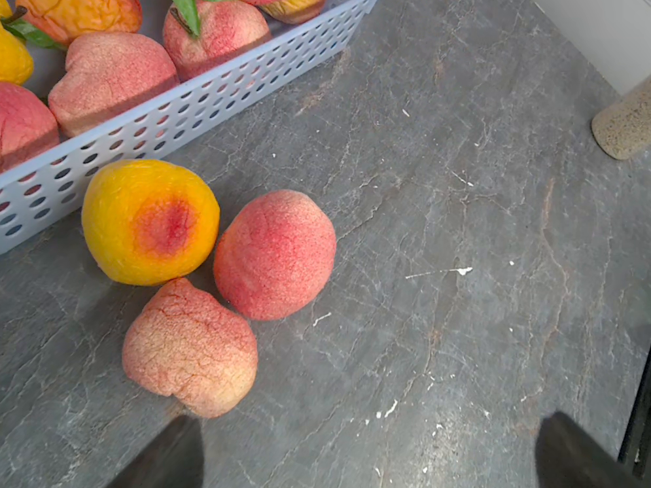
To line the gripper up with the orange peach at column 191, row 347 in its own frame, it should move 8.6cm left and 7.5cm down.
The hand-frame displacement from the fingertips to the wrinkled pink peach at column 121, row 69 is 14.1cm left, 2.9cm up and 18.9cm forward.
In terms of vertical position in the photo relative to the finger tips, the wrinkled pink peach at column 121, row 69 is further up.
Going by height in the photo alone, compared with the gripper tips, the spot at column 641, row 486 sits lower.
